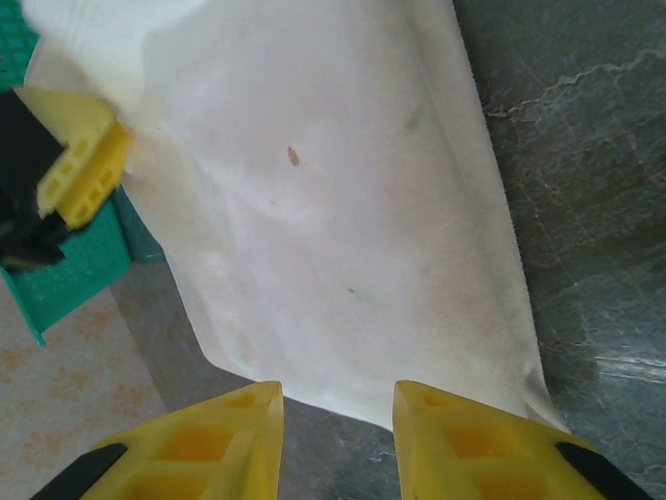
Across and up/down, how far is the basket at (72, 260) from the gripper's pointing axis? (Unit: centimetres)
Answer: 25 centimetres left, 10 centimetres down
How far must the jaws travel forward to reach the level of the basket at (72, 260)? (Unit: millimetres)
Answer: ~262 millimetres
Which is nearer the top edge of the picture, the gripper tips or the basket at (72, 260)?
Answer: the basket at (72, 260)
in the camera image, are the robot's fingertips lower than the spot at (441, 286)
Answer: yes
